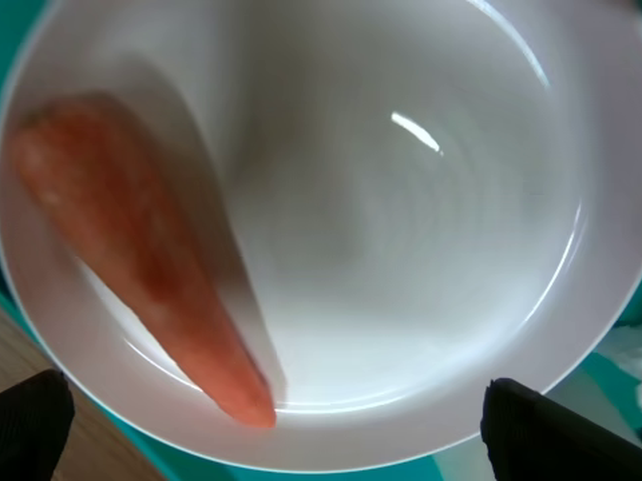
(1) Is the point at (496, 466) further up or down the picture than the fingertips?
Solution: Down
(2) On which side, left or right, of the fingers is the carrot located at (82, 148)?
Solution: Left
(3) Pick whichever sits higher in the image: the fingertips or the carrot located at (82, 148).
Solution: The carrot located at (82, 148)
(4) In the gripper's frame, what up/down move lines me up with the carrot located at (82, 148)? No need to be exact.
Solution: 5 centimetres up
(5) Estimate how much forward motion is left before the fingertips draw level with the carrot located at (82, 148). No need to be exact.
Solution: Around 3 centimetres
